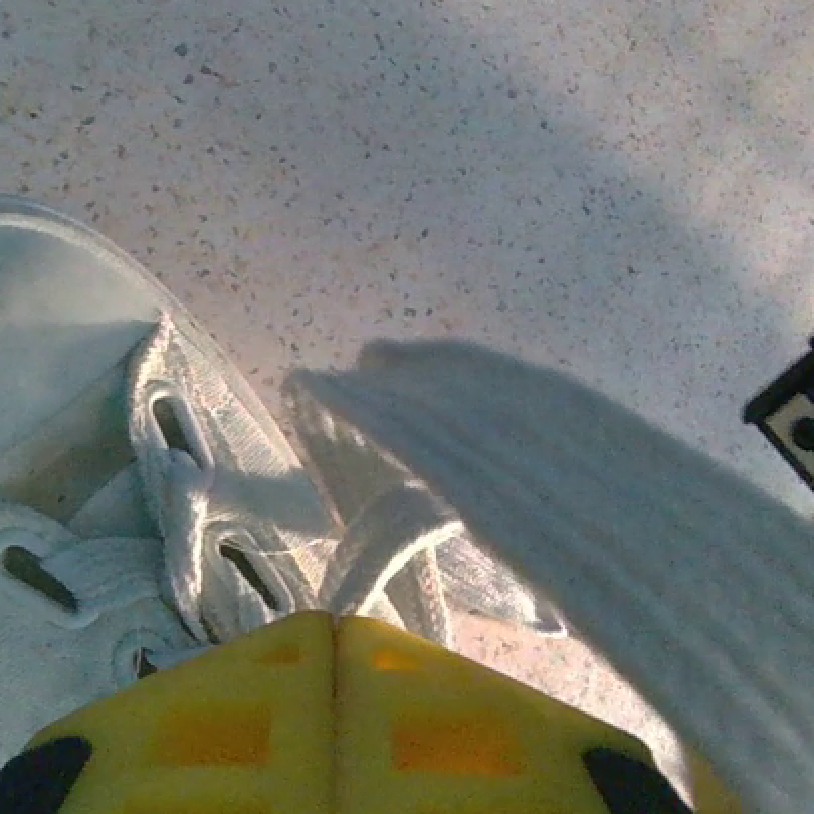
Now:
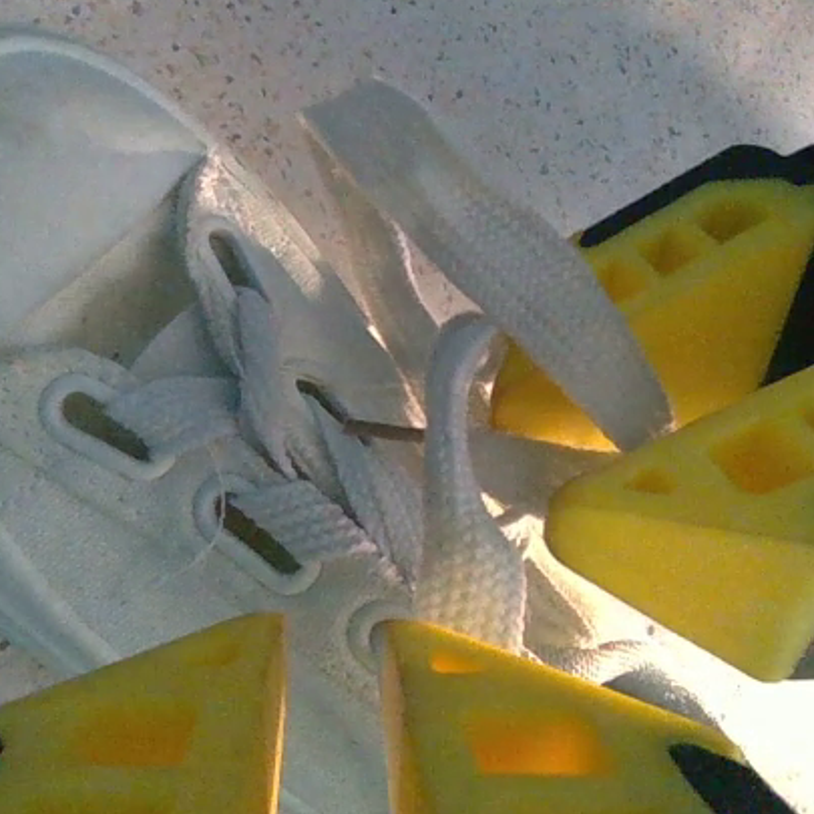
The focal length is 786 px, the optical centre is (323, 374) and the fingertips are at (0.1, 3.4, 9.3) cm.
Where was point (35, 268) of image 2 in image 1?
out of view
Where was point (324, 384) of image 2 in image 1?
[246, 548]
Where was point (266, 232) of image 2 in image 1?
[210, 392]
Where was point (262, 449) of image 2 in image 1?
[178, 612]
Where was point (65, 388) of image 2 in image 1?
[5, 541]
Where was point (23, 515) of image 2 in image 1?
out of view
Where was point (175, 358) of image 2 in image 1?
[111, 516]
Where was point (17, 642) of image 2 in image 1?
out of view
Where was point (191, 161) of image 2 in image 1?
[144, 330]
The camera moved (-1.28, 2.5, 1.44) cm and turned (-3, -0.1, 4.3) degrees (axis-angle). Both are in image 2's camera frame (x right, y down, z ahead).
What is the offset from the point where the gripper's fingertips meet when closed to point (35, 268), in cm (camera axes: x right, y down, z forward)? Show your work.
In image 1: out of view, so can't triangulate
Depth ≈ 12.9 cm
Right of the camera = (x - centre x) × depth / focal length = (35 - 323) × 12.9 / 786 = -4.7 cm
Down from the camera = (y - centre y) × depth / focal length = (268 - 374) × 12.9 / 786 = -1.7 cm
Offset = (right, down, depth) - fingertips = (-4.7, -1.7, 12.9) - (0.1, 3.4, 9.3) = (-4.8, -5.1, 3.6) cm
Is that point where the fingertips would close? no
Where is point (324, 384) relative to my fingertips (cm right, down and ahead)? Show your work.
In image 1: (246, 548)
Lens distortion: small
Without the rotation = (246, 548) rotated by (3, 0.1, -4.3) degrees = (260, 510)
Parallax in y = 510 - 384 = 126 px
Pixels from centre = 510 - 374 = 136 px
Depth = (focal length × move down - pixels from centre × move ahead) / parallax = (786 × 2.5 - 136 × 1.44) / 126 = (1965 - 195.84) / 126 = 1769.16 / 126 = 14.0 cm
Right of the camera = (x - centre x) × depth / focal length = (324 - 323) × 14.0 / 786 = 0.0 cm
Down from the camera = (y - centre y) × depth / focal length = (384 - 374) × 14.0 / 786 = 0.2 cm
Offset = (right, down, depth) - fingertips = (0.0, 0.2, 14.0) - (0.1, 3.4, 9.3) = (-0.1, -3.2, 4.7) cm
Is that point where the fingertips would close? no
